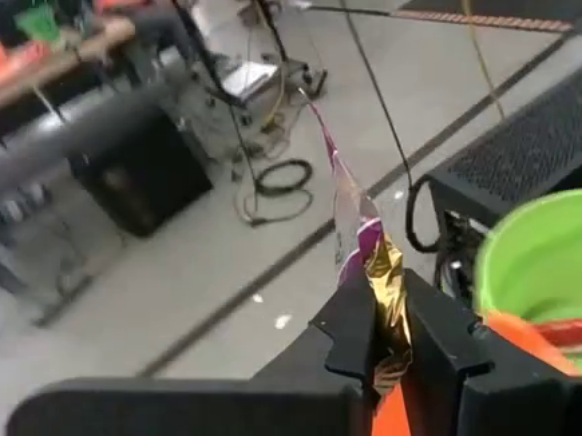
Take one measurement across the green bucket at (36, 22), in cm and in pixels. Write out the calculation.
Real size ~ 18.5 cm
Edges: (31, 8), (43, 41)
Size in pixels = sqrt((43 - 31)**2 + (41 - 8)**2) = 35 px
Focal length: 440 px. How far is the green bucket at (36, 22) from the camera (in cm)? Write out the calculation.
Depth = focal length * real size / size in pixels = 440 * 18.5 / 35 = 232.6 cm
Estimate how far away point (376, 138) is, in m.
2.236
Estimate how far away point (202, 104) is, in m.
2.915
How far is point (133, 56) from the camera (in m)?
2.181
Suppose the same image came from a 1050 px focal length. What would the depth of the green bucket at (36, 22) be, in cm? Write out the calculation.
Depth = focal length * real size / size in pixels = 1050 * 18.5 / 35 = 555.0 cm
